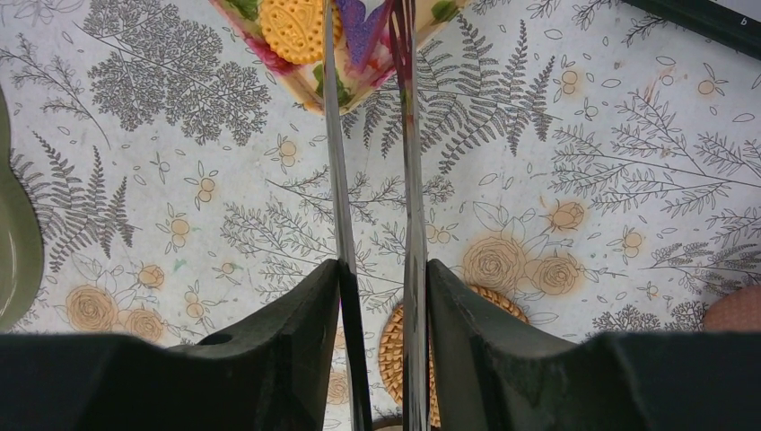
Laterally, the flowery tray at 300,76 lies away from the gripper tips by 2.0 in to the left.
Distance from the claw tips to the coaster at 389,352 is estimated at 5.4 in.
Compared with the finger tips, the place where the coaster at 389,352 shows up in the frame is lower.
